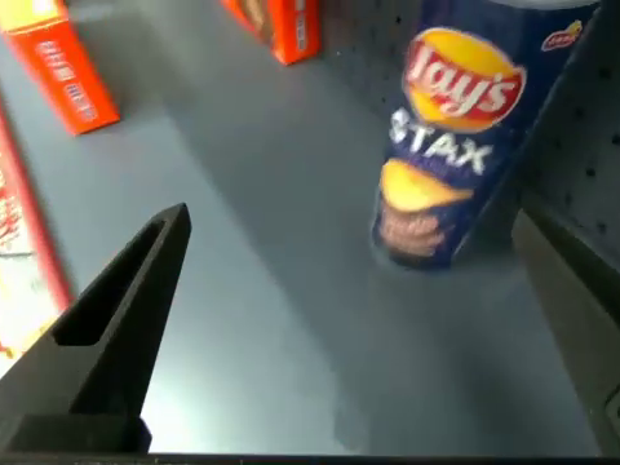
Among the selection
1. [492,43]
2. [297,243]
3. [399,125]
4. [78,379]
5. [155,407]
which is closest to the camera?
[78,379]

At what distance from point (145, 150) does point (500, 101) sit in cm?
32.0

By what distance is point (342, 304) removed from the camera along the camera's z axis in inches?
12.04

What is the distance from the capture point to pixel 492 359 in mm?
281

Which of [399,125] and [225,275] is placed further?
[225,275]

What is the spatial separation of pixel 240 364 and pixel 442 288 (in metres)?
0.154

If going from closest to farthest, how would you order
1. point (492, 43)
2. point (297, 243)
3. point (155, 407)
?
point (492, 43), point (155, 407), point (297, 243)

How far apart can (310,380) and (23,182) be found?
0.305m

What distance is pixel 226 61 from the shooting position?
18.38 inches

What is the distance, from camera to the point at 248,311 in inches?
11.98

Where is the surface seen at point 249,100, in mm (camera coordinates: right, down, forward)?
(-60, -134, 431)

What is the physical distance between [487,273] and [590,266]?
23.3 centimetres

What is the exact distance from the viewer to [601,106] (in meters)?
0.218

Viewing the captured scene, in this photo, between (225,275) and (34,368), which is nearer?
(34,368)

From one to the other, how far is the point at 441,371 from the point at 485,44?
20.5 centimetres

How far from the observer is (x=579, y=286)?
9.1 centimetres

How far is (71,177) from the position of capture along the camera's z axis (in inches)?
14.91

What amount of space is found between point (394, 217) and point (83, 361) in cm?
21.9

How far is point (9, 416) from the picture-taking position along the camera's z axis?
65mm

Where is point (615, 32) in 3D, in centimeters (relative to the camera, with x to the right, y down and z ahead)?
(14.8, -9.7, 19.7)

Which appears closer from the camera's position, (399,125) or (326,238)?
(399,125)

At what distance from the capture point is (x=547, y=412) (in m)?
0.263

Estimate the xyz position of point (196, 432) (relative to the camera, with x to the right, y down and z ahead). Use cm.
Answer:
(-6.9, 12.3, 26.2)
